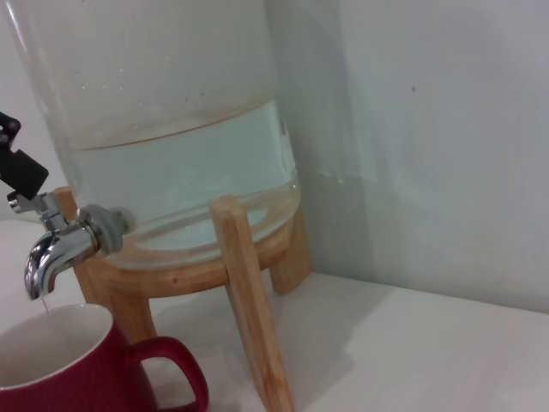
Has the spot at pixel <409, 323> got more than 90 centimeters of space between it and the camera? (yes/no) no
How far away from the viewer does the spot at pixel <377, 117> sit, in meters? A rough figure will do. 0.39 meters
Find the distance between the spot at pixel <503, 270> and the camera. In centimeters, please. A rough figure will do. 39 centimeters
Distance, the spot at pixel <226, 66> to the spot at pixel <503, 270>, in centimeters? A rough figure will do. 25 centimeters
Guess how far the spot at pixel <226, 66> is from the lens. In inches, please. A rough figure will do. 12 inches
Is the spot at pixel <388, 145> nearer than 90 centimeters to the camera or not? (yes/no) yes
